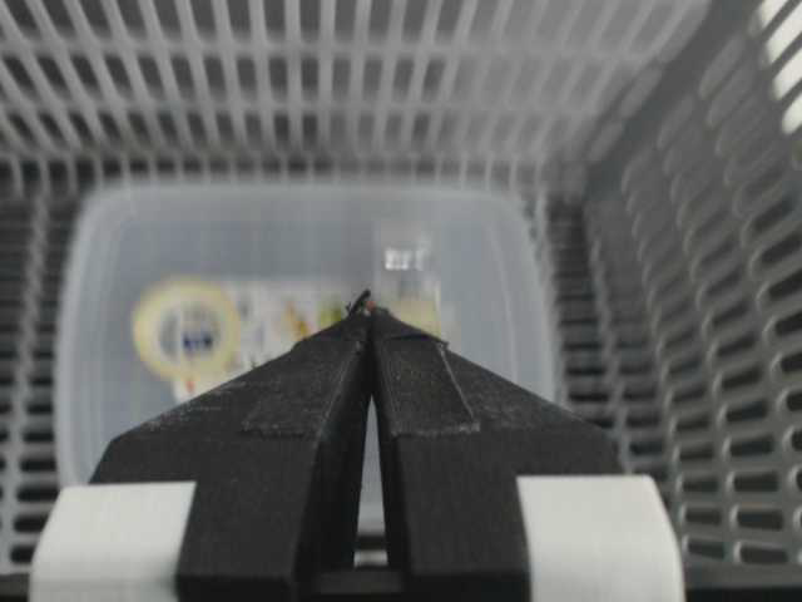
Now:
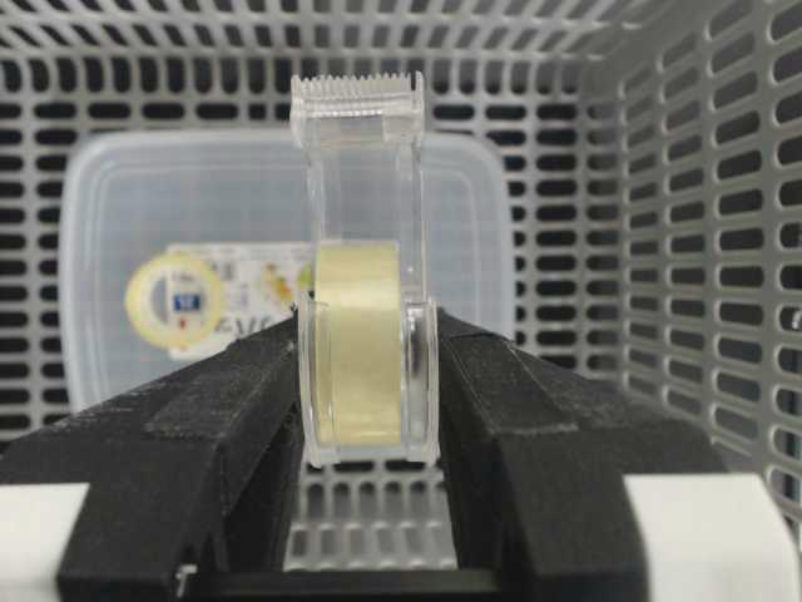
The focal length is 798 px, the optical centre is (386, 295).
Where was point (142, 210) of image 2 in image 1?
[156, 250]
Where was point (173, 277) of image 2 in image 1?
[184, 312]
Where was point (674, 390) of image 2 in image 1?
[735, 443]
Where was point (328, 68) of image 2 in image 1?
[341, 168]
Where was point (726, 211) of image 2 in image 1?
[756, 237]
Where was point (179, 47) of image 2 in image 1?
[198, 142]
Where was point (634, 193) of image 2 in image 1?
[653, 271]
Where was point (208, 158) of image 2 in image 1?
[228, 203]
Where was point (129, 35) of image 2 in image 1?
[151, 122]
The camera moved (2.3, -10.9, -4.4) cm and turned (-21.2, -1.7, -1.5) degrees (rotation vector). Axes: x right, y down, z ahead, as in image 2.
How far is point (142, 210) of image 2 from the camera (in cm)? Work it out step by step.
In image 1: (156, 250)
Lens distortion: small
With the camera's turn undone = (156, 250) rotated by (21.2, 1.7, 1.5) degrees = (166, -72)
Disparity in y = -72 - 210 = -282 px
Pixels from centre = -72 - 295 = -367 px
Depth = (focal length * move down - pixels from centre * move ahead) / disparity = (798 * (-10.9) - (-367) * (-4.4)) / (-282) = (-8698.2 - 1614.8) / (-282) = -10313 / (-282) = 36.6 cm
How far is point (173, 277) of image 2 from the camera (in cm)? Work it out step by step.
In image 1: (184, 312)
Lens distortion: small
With the camera's turn undone = (184, 312) rotated by (21.2, 1.7, 1.5) degrees = (201, 0)
Disparity in y = 0 - 277 = -277 px
Pixels from centre = 0 - 295 = -295 px
Depth = (focal length * move down - pixels from centre * move ahead) / disparity = (798 * (-10.9) - (-295) * (-4.4)) / (-277) = (-8698.2 - 1298) / (-277) = -9996.2 / (-277) = 36.1 cm
